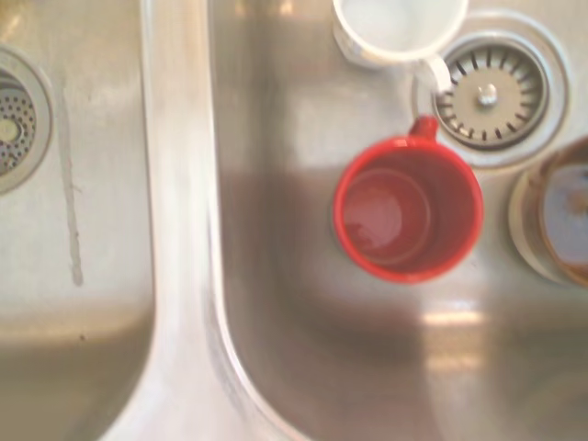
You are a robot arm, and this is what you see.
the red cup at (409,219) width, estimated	91 mm.
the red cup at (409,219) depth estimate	420 mm.
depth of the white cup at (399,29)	400 mm.
